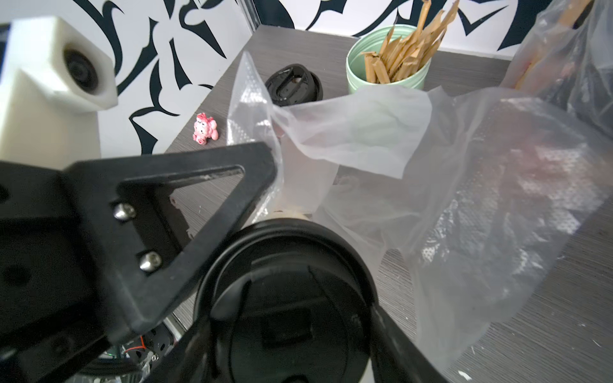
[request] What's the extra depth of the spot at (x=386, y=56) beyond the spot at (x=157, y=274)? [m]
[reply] ~0.146 meters
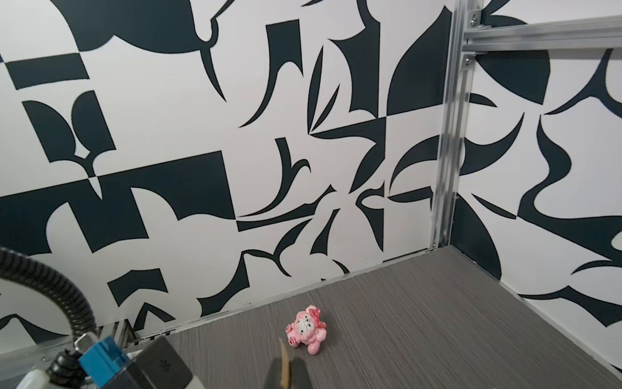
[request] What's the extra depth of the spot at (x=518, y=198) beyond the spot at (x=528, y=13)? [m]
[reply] ~0.079 meters
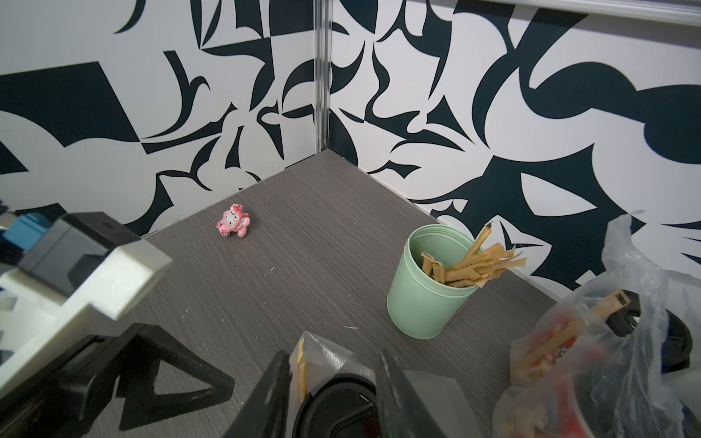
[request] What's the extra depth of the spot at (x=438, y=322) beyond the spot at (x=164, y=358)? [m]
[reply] ~0.181 meters
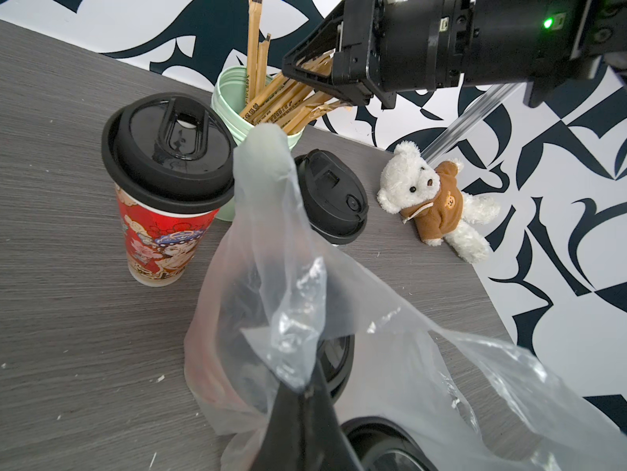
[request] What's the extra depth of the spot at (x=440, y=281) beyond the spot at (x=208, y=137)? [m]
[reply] ~0.406 meters
